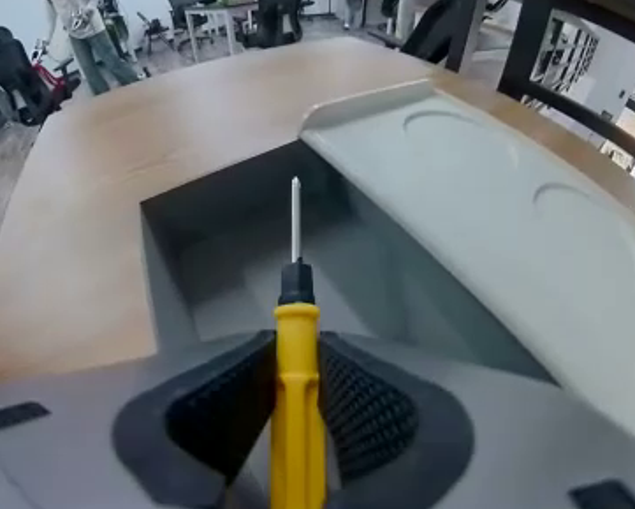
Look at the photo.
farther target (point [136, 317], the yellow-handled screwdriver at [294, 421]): point [136, 317]
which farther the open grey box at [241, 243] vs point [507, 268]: open grey box at [241, 243]
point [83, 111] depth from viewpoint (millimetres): 346
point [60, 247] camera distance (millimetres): 184
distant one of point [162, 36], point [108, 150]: point [162, 36]
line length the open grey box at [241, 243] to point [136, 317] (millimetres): 91
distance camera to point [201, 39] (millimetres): 3254
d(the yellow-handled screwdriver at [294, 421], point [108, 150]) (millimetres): 372
